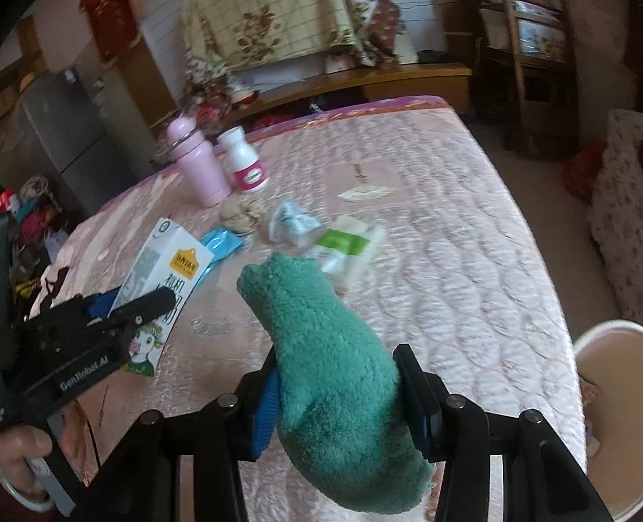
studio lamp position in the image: can't see any studio lamp
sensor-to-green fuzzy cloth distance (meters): 0.092
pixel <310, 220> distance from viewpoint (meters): 0.296
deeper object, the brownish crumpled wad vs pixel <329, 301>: brownish crumpled wad
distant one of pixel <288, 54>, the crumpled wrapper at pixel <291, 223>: pixel <288, 54>
